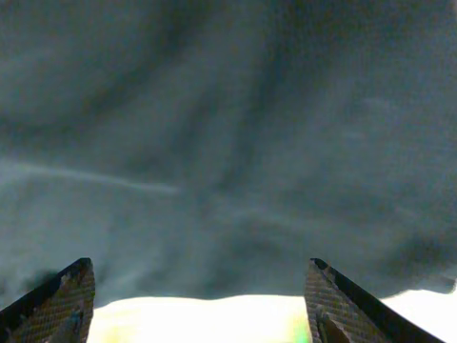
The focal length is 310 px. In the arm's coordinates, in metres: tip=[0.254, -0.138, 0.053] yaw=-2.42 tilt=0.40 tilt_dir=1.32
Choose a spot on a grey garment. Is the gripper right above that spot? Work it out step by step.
Grey garment: at (198, 142)
Spot straight below the gripper: (246, 162)
Offset right in the picture ≈ -0.024 m
Offset up in the picture ≈ 0.006 m
Picture right, in the arm's axes = (cos(yaw), sin(yaw)) = (cos(-2.42), sin(-2.42)) = (-0.751, -0.661)
Picture up, in the arm's axes = (-sin(yaw), cos(yaw)) = (0.661, -0.751)
Move = offset right · picture right + offset up · picture up = -0.024 · (-0.751, -0.661) + 0.006 · (0.661, -0.751) = (0.022, 0.011) m
Goal = tip + move = (0.254, -0.138) + (0.022, 0.011) = (0.276, -0.127) m
Distance to move = √(0.022² + 0.011²) = 0.025 m
Lined up (within 0.02 m)? 0.025 ≥ 0.02, so no
